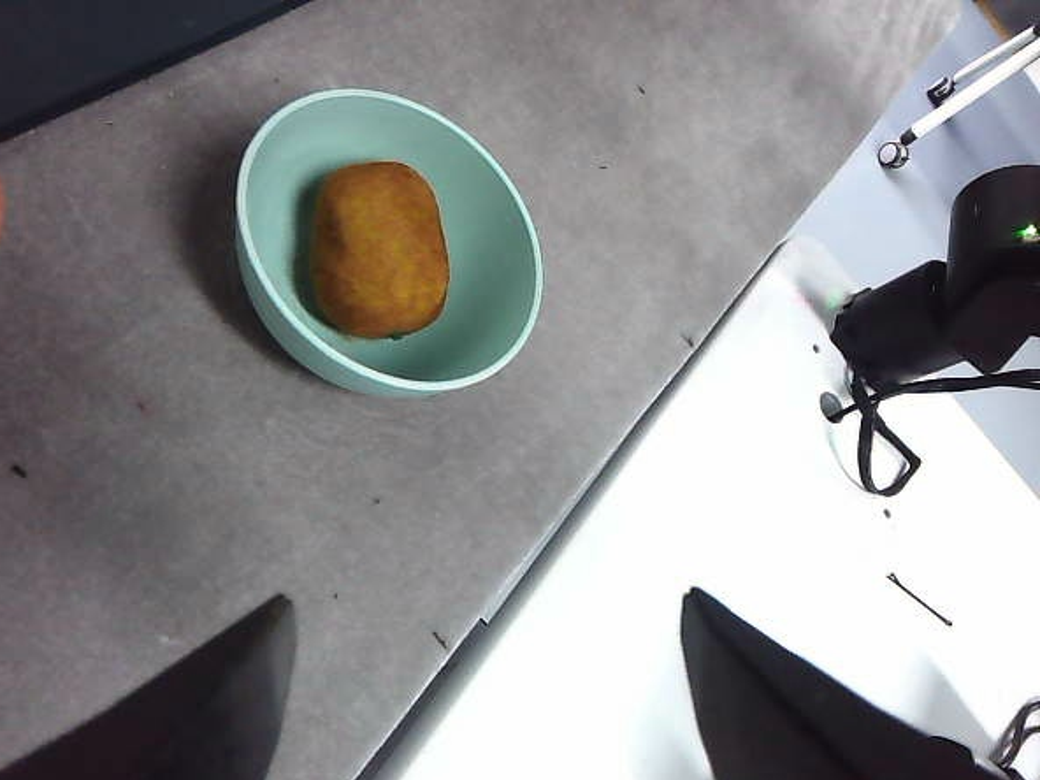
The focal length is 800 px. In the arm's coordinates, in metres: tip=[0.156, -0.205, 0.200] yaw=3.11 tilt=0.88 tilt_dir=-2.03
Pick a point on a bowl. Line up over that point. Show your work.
Bowl: pixel (327, 130)
Going straight down, the gripper lands at: (256, 706)
Gap right in the image ≈ -0.007 m, ignoring height (the point only appears right of the landing spot because of the viewpoint)
Gap up in the image ≈ 0.207 m
Image right, in the arm's axes = (cos(yaw), sin(yaw)) = (cos(3.11), sin(3.11)) = (-1.000, 0.032)
Image up, in the arm's axes = (-sin(yaw), cos(yaw)) = (-0.032, -1.000)
Move = gap right * image right + gap up * image up = -0.007 * (-1.000, 0.032) + 0.207 * (-0.032, -1.000) = (0.000, -0.207) m
Target = tip + move = (0.156, -0.205) + (0.000, -0.207) = (0.156, -0.412) m
Length of the move = sqrt(0.000^2 + (-0.207)^2) = 0.207 m
Lined up before moving (within 0.02 m)? 0.207 >= 0.02, so no
